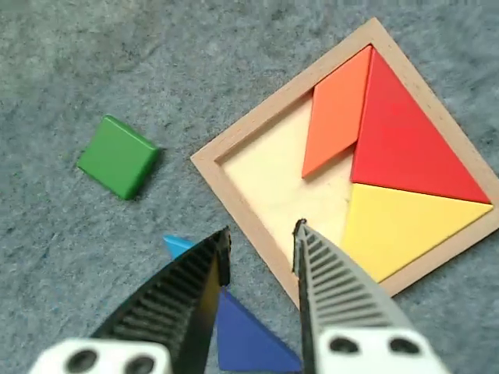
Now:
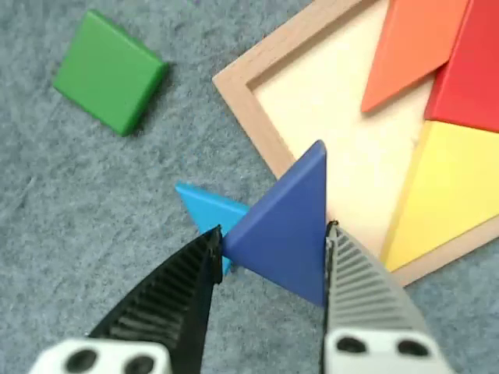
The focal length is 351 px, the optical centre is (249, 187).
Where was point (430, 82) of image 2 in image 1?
[351, 155]
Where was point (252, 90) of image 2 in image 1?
[220, 165]
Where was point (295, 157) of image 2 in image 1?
[255, 214]
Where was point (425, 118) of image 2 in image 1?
[351, 182]
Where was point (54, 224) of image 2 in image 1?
[67, 270]
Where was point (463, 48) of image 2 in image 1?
[367, 132]
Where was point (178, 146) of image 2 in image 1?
[167, 207]
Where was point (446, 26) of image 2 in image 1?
[352, 117]
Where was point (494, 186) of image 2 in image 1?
[409, 234]
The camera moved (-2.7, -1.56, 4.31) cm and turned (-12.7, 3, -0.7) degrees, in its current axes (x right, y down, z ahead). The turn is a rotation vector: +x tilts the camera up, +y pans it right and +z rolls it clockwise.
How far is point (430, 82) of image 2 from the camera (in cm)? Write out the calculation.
Same point in image 1: (351, 155)
Lens distortion: small
Without the rotation = (351, 155) rotated by (12.7, -3, 0.7) degrees = (336, 76)
Parallax in x = 336 − 430 = -94 px
Pixels from centre = 336 − 249 = 87 px
Depth = (focal length × move right − pixels from centre × move ahead) / parallax = (351 × (-2.7) − 87 × 4.31) / (-94) = (-947.7 − 374.97) / (-94) = -1322.67 / (-94) = 14.1 cm
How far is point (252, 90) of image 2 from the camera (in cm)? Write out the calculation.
Same point in image 1: (220, 165)
Lens distortion: small
Without the rotation = (220, 165) rotated by (12.7, -3, 0.7) degrees = (201, 84)
Parallax in x = 201 − 252 = -51 px
Pixels from centre = 201 − 249 = -48 px
Depth = (focal length × move right − pixels from centre × move ahead) / parallax = (351 × (-2.7) − (-48) × 4.31) / (-51) = (-947.7 − (-206.88)) / (-51) = -740.82 / (-51) = 14.5 cm
